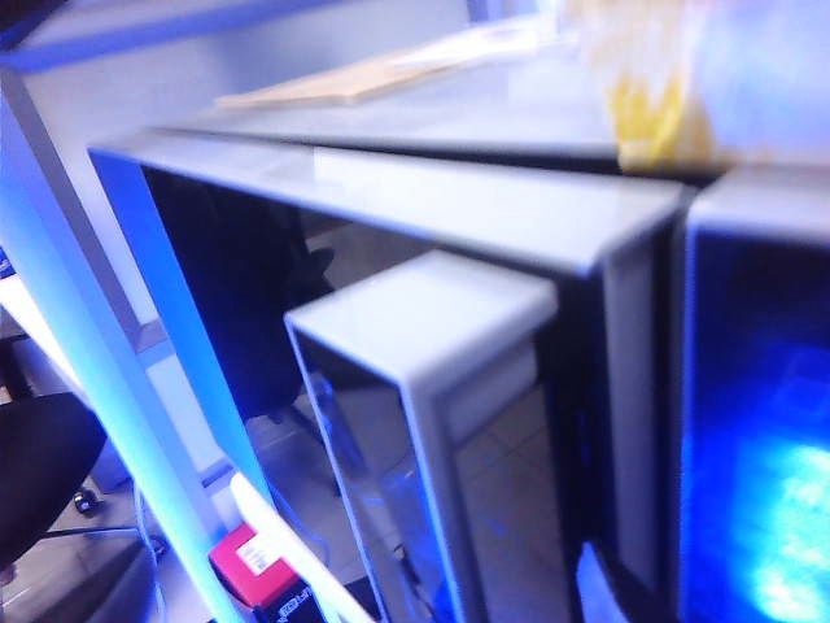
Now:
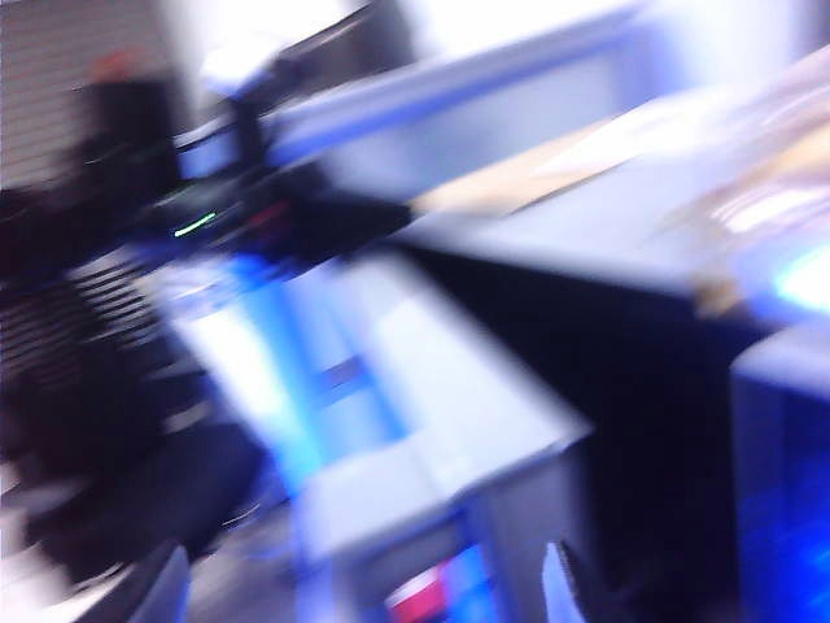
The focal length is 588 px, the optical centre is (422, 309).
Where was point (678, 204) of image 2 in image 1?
[559, 81]
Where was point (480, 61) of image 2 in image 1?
out of view
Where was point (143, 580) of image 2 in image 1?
on the gripper
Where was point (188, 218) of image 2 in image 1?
out of view
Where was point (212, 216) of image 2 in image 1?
out of view
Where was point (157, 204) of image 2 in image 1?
out of view
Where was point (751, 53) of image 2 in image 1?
out of view
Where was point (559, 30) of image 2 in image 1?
out of view
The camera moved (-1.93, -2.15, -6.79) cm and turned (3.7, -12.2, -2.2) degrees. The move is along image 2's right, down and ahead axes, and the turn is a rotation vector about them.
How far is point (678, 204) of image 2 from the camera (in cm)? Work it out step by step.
Match in image 1: (559, 81)
Lens distortion: small
Without the rotation = (559, 81) rotated by (-3.7, 12.2, 2.2) degrees = (704, 116)
Shift in y = 116 - 204 = -88 px
Pixels from centre = 116 - 309 = -193 px
Depth = (focal length * move down - pixels from centre * move ahead) / shift = (588 * (-2.15) - (-193) * (-6.79)) / (-88) = (-1264.2 - 1310.47) / (-88) = -2574.67 / (-88) = 29.3 cm
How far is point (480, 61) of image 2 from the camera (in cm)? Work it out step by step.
Match in image 1: out of view, so can't triangulate
Depth: about 70.5 cm
